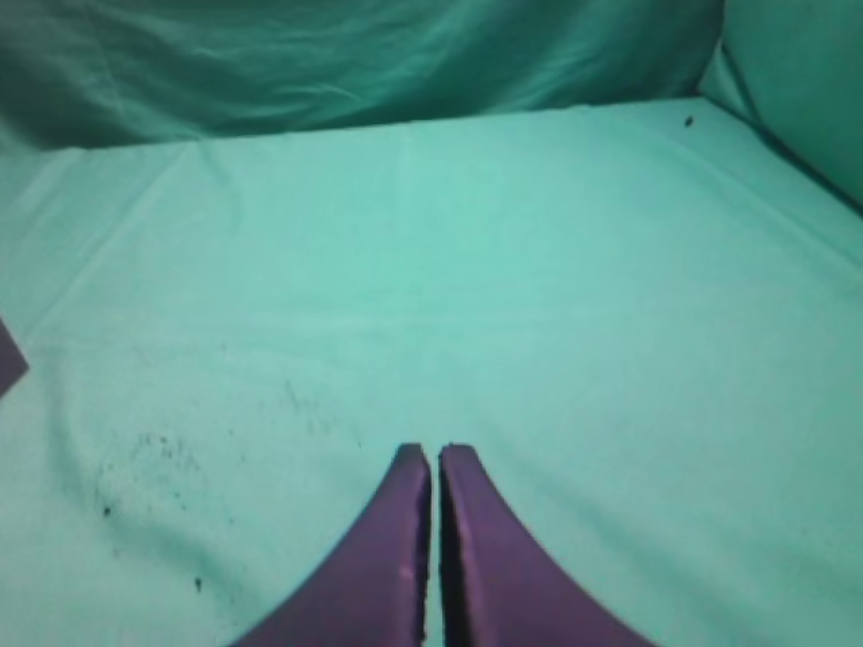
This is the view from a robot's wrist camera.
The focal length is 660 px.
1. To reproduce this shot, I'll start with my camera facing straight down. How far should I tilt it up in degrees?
52°.
